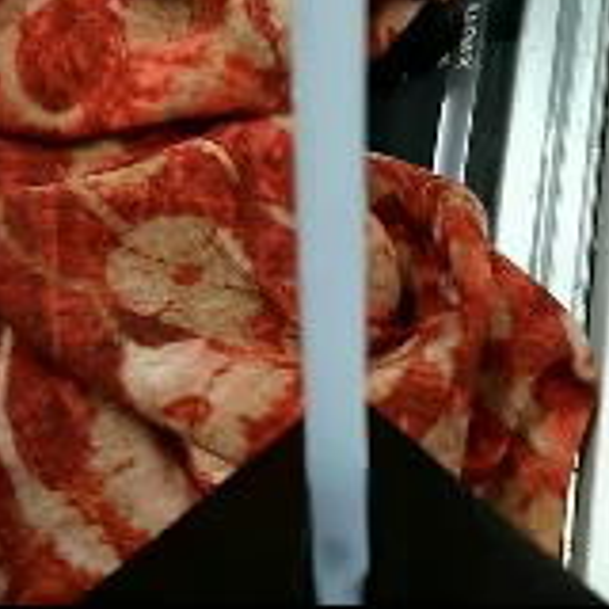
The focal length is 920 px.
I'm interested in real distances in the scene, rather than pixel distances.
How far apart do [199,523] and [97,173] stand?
0.660 ft

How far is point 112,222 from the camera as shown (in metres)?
0.260

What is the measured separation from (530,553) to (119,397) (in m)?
0.181

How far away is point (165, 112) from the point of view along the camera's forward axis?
0.274m

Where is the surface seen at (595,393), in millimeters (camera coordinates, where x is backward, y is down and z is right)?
(-303, 30, 97)

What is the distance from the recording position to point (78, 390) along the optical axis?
252 millimetres

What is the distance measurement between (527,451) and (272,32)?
0.515 feet

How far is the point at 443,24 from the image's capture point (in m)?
0.353

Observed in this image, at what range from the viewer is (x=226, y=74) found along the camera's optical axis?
278 mm

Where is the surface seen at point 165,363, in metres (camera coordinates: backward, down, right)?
(-0.241, 0.016, -0.036)

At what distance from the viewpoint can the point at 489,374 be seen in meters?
0.282

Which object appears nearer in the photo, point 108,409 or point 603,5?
point 108,409

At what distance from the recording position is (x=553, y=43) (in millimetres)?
355

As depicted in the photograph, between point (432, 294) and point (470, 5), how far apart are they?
5.46 inches

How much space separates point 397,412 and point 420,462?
142 mm

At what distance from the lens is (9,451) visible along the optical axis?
9.79 inches

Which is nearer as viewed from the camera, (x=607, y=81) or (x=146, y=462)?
(x=146, y=462)

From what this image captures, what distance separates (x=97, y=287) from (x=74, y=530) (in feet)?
0.224

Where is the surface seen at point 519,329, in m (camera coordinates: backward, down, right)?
(-0.285, 0.008, 0.067)

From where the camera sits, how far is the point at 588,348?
0.294 metres

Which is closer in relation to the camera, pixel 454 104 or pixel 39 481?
pixel 39 481
